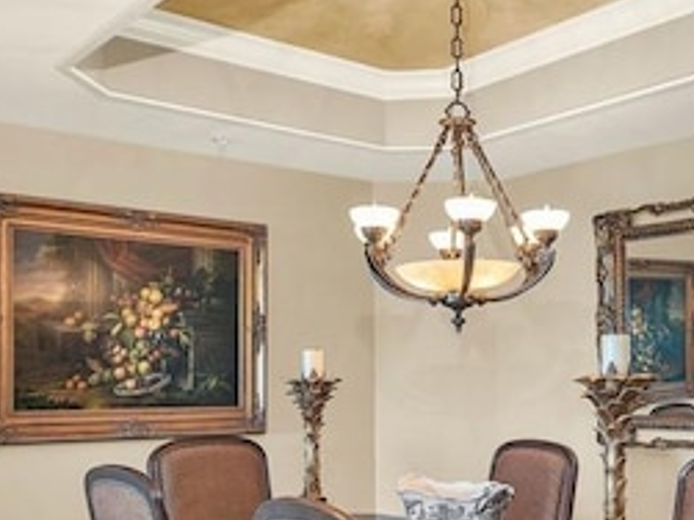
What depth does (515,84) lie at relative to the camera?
13.8ft

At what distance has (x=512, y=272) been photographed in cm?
326

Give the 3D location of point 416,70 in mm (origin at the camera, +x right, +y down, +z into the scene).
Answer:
(338, -862, 4539)

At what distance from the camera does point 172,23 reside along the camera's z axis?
3.99 m

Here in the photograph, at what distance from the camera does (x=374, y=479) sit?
501 cm

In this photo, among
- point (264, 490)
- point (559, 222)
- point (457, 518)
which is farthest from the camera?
point (264, 490)

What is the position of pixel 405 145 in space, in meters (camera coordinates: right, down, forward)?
(0.29, -0.54, 4.64)

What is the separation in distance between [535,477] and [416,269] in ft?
2.87

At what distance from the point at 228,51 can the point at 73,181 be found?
0.86 meters

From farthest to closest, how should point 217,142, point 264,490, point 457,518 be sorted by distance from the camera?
point 217,142, point 264,490, point 457,518

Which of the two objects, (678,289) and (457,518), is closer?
(457,518)

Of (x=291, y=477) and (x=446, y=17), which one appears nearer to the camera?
(x=446, y=17)

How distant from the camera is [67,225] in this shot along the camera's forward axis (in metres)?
4.29

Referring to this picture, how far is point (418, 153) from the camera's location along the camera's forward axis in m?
4.63

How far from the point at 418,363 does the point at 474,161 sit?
3.56 ft

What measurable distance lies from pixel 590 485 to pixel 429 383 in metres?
1.06

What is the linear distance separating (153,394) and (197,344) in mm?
301

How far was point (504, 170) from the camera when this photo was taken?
4.80 meters

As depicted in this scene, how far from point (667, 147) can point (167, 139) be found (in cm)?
218

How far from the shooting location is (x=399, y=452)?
4.99 m

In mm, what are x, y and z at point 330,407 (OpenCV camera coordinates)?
(-78, 771, 4970)

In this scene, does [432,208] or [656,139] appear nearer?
[656,139]

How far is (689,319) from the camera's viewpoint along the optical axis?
385cm
